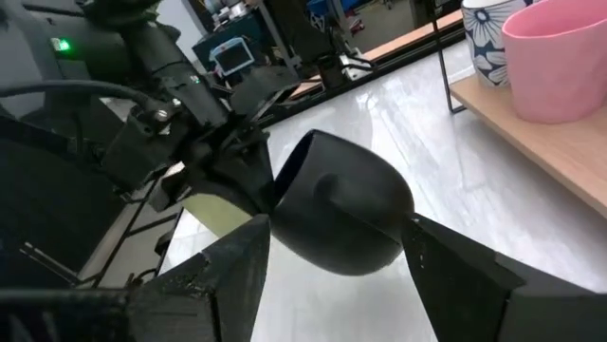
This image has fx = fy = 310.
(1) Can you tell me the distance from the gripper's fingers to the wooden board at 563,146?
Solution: 29.0 cm.
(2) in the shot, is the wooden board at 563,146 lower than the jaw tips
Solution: No.
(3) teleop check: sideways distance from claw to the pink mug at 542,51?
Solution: Right: 19.2 cm.
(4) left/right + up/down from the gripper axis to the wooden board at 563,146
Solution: Right: 22.9 cm and down: 2.1 cm.
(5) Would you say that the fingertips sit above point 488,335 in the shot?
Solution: Yes.
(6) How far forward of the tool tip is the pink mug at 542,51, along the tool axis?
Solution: 18.4 cm.
